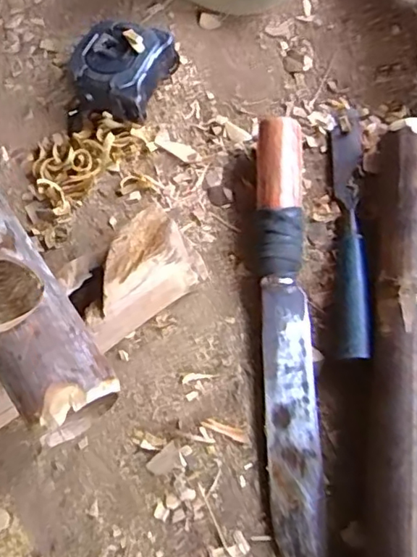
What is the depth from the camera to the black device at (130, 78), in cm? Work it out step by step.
Opposite edges: (68, 66), (179, 66)
Actual size across the line of sight: about 10.0 cm
Apparent size = 179 - 68 = 111 px
Focal length: about 550 px
Distance from the camera = focal length * actual size / apparent size = 550 * 10.0 / 111 = 49.5 cm
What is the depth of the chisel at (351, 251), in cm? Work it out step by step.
Opposite edges: (347, 110), (354, 360)
Actual size across the line of sight: about 20.3 cm
Apparent size = sqrt((354 - 347)^2 + (360 - 110)^2) = 250 px
Distance from the camera = focal length * actual size / apparent size = 550 * 20.3 / 250 = 44.7 cm
